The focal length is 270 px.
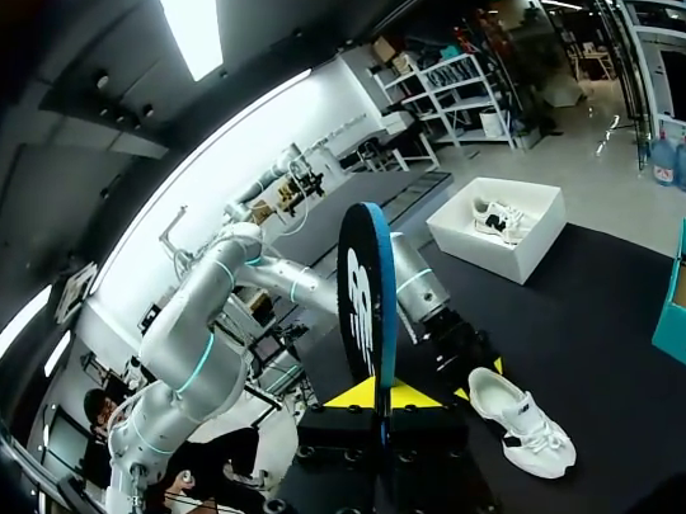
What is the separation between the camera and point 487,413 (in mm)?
384

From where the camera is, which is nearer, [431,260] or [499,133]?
[431,260]

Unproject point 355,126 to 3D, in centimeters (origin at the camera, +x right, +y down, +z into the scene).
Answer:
(14.7, -239.4, 446.6)

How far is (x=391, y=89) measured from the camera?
4379 millimetres

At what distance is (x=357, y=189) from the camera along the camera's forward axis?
222.0 centimetres

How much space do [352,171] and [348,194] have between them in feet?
6.228

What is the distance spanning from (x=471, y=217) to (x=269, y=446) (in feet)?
7.063

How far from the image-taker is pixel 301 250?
1.916 metres

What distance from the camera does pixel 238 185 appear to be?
4358 millimetres

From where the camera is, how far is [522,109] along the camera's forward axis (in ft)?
8.152

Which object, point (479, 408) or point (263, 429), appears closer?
point (479, 408)

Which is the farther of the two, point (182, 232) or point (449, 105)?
point (182, 232)

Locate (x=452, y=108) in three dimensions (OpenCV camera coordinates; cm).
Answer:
(156.8, -232.9, 337.9)

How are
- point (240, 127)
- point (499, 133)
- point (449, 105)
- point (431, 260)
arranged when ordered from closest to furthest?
point (431, 260) < point (499, 133) < point (449, 105) < point (240, 127)

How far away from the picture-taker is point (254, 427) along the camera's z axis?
6.144ft

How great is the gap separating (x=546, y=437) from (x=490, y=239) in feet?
2.253

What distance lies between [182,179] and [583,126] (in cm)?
639.5

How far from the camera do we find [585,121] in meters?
2.282

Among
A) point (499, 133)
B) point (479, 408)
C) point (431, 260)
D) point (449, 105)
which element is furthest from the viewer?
point (449, 105)

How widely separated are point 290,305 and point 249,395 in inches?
65.41

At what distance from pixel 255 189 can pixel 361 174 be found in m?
1.347

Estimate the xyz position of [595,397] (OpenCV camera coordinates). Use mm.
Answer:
(487, 272, 288)

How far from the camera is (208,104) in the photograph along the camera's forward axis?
12.068 feet
